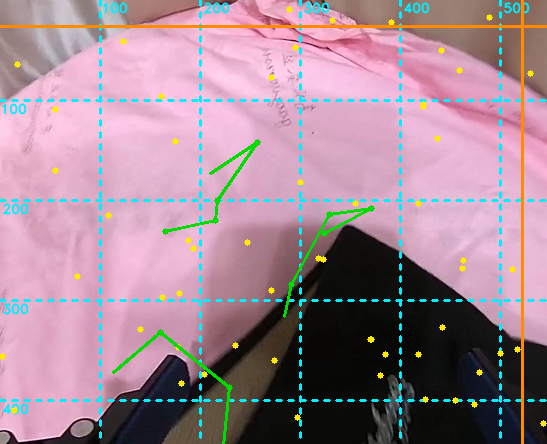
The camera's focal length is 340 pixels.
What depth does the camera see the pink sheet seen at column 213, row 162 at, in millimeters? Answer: 177 millimeters
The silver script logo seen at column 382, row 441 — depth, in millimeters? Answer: 98 millimeters
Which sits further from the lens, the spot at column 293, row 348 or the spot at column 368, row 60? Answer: the spot at column 368, row 60
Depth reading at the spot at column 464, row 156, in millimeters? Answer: 177 millimeters
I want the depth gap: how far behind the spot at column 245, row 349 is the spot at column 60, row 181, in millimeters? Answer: 54 millimeters
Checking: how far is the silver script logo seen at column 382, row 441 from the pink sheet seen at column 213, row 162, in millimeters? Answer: 151 millimeters
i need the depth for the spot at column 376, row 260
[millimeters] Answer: 137 millimeters
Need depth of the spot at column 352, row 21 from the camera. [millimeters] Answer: 231 millimeters
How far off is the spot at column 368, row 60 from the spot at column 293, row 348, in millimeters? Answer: 207 millimeters
